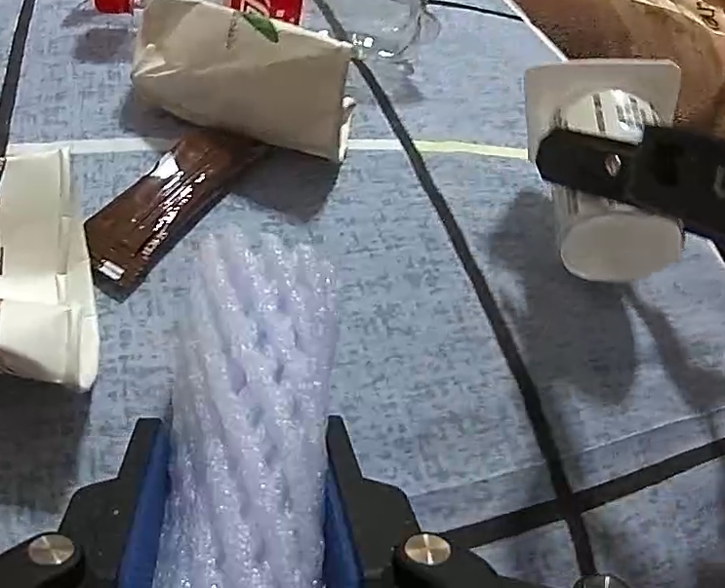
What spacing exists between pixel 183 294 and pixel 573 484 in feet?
0.419

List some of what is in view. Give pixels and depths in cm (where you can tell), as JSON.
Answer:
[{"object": "white foam net sleeve", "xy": [245, 468]}, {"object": "brown wrapper", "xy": [172, 205], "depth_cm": 17.7}]

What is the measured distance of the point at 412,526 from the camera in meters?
0.091

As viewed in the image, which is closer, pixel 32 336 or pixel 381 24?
pixel 32 336

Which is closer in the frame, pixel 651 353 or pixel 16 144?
pixel 16 144

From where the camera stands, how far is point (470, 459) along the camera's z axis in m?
0.161

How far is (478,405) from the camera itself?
6.80 inches

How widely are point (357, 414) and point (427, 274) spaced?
60 millimetres

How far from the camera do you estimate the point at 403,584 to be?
0.078 m

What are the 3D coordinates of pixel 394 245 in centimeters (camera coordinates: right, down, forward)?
(1.1, -1.6, 20.4)

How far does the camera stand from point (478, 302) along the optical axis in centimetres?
19.8

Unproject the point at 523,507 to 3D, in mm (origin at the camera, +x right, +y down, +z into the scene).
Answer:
(47, 58, 156)

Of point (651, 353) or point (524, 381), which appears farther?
point (651, 353)

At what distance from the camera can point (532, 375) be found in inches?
7.33

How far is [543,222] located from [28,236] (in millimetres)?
190

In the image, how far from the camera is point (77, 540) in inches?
2.93

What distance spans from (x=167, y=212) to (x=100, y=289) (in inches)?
1.28

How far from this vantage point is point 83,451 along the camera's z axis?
12.9cm
